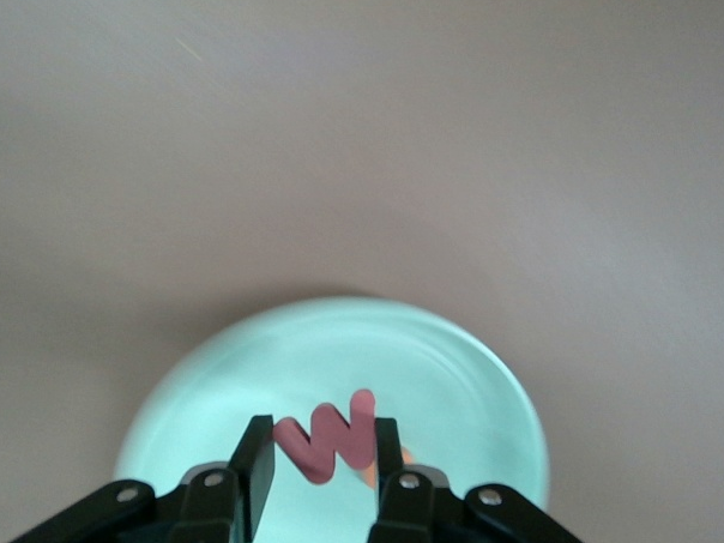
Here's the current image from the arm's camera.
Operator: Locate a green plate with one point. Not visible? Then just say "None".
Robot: [331, 353]
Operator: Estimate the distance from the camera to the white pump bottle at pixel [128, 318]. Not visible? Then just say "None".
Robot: None
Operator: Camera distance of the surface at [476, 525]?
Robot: around 10.3 centimetres
